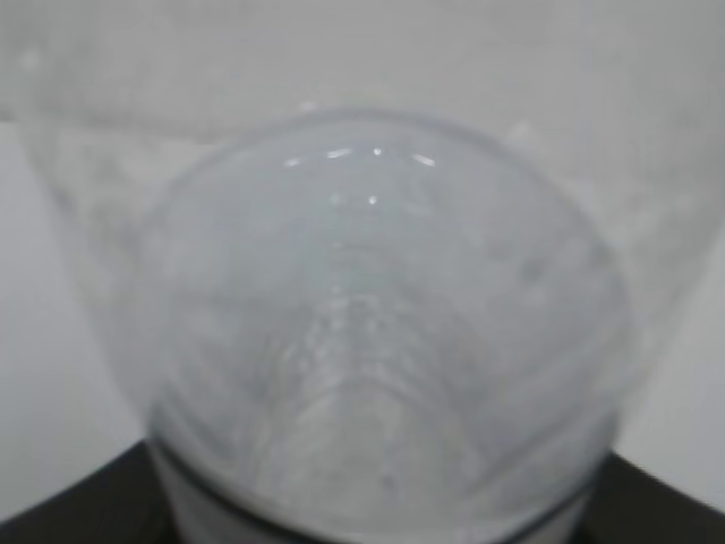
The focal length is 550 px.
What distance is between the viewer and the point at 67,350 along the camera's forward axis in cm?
31.7

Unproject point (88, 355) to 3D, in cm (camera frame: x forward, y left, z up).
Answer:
(31.5, 15.5, -5.8)

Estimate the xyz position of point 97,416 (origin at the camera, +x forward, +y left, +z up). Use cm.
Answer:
(28.8, 13.7, -8.4)

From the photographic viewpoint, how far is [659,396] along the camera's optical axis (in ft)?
0.996

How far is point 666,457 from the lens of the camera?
27.8 cm

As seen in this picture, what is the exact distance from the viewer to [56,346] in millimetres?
319

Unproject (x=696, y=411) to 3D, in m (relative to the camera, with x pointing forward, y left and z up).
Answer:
(0.297, -0.176, -0.085)

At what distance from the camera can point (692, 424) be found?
0.291 metres

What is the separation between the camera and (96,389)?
29.9 cm

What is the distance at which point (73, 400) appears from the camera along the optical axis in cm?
29.4

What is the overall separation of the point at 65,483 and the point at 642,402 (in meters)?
0.294

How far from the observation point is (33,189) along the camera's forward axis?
42.0 centimetres

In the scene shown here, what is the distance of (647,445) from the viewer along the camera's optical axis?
11.10 inches

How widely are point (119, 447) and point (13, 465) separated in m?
0.049

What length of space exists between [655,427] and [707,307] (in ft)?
0.343
